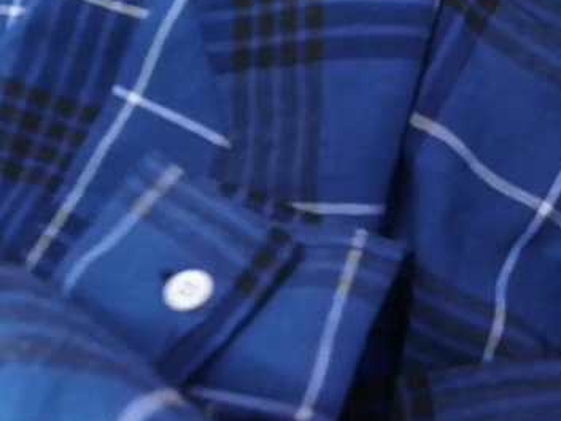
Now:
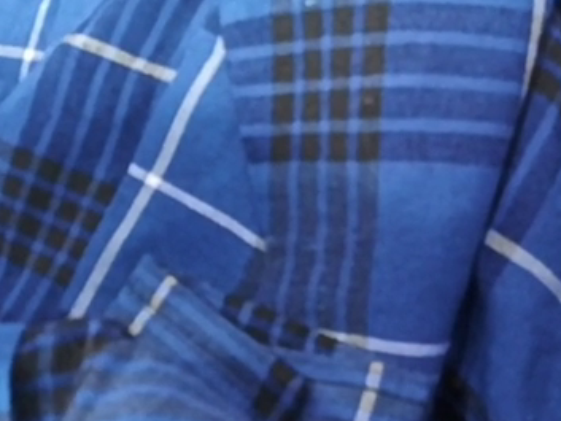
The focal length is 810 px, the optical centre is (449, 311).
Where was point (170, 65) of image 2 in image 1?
[143, 6]
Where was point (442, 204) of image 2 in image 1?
[374, 91]
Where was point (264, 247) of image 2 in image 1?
[228, 143]
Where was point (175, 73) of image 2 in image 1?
[148, 12]
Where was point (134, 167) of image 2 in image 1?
[117, 88]
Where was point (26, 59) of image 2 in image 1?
[11, 14]
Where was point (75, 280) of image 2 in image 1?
[63, 185]
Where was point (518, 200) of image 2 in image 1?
[434, 88]
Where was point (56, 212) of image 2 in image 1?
[46, 132]
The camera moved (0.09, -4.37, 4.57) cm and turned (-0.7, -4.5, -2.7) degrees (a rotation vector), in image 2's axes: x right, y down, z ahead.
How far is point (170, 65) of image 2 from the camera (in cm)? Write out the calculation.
Same point in image 1: (143, 6)
Lens distortion: too large to triangulate
Depth: about 22.5 cm
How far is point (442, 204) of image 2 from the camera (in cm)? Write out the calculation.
Same point in image 1: (374, 91)
Lens distortion: small
Corrected for the turn = (374, 91) rotated by (0.7, 4.5, 2.7) degrees = (448, 79)
Parallax in y = 79 - 204 = -125 px
Pixels from centre = 79 - 311 = -232 px
Depth = (focal length * move down - pixels from centre * move ahead) / parallax = (810 * (-4.37) - (-232) * 4.57) / (-125) = (-3539.7 - (-1060.24)) / (-125) = -2479.46 / (-125) = 19.8 cm
